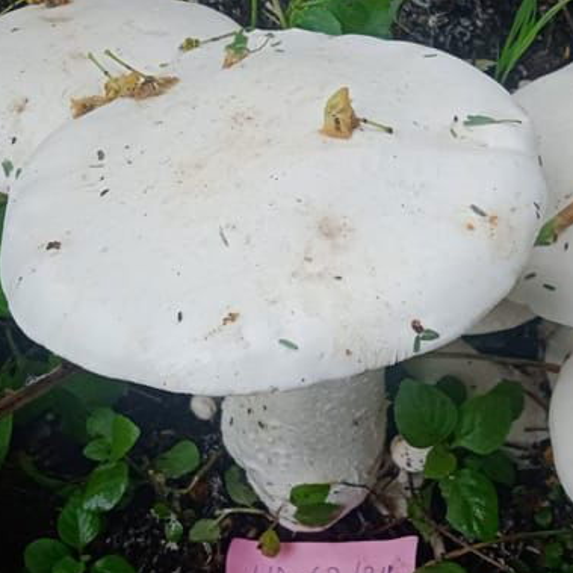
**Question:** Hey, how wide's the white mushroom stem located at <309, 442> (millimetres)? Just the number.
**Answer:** 58

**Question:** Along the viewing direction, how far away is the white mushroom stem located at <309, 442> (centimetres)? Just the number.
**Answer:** 45

